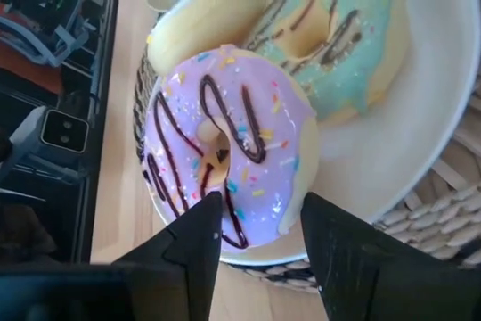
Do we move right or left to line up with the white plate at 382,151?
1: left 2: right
2
